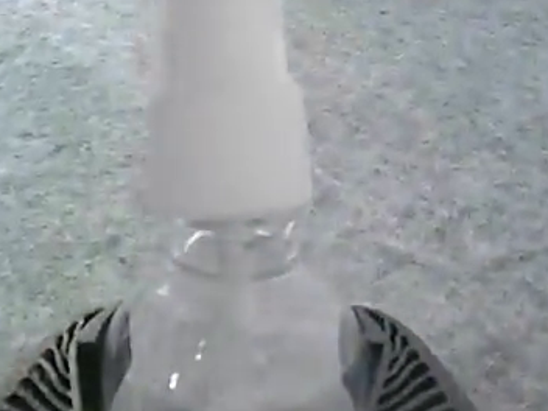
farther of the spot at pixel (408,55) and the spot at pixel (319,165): the spot at pixel (408,55)
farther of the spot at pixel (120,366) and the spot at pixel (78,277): the spot at pixel (78,277)
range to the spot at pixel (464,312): 26.2 centimeters
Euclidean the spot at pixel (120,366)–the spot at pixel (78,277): 14.9 centimeters
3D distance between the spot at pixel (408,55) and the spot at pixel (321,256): 13.8 centimeters
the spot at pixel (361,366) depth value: 11.4 centimeters
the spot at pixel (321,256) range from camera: 27.2 centimeters
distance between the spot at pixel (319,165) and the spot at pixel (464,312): 8.7 centimeters
